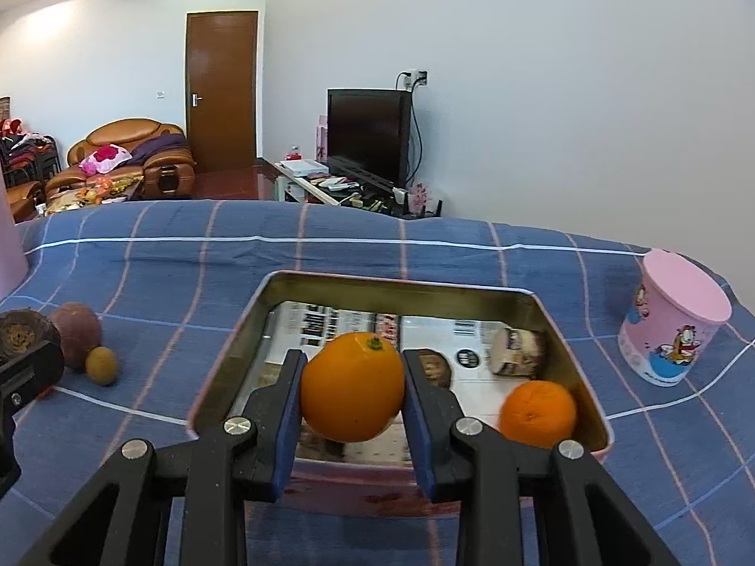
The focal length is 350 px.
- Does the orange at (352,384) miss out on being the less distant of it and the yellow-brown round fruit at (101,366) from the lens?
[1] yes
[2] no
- [2]
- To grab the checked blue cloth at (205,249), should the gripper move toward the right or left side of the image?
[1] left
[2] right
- [1]
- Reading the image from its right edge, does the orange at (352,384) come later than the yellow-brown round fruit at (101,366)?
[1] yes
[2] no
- [2]
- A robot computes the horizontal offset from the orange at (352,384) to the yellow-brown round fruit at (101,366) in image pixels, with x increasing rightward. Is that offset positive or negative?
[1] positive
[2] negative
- [2]
